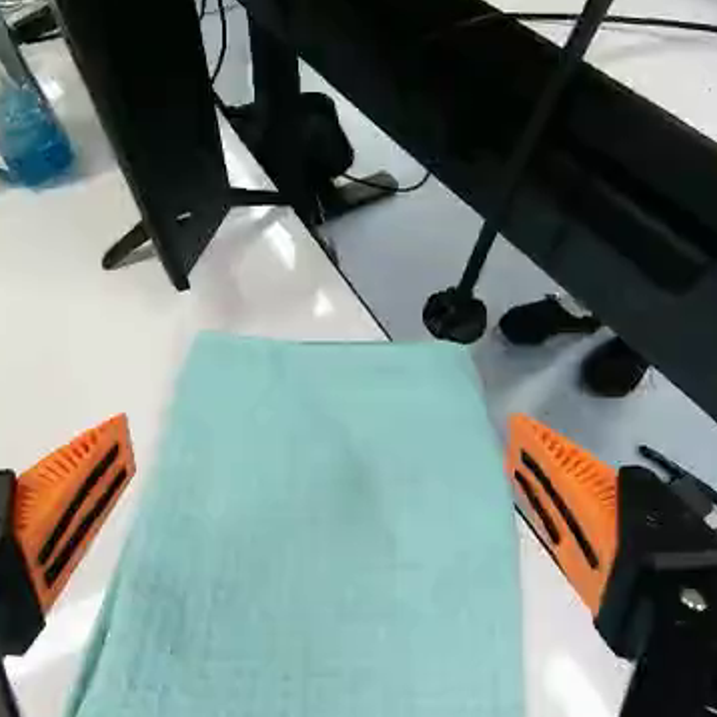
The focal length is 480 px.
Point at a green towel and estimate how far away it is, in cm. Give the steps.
Location: (309, 619)
Edge pixels: (123, 557), (515, 557)
Size in the image = 515 − 123 = 392 px
True size ≈ 19.6 cm
Depth = focal length × true size ÷ size in the image = 480 × 19.6 ÷ 392 = 24.0 cm
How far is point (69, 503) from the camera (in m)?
0.135
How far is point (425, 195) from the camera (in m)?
1.514
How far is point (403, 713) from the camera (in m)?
0.204
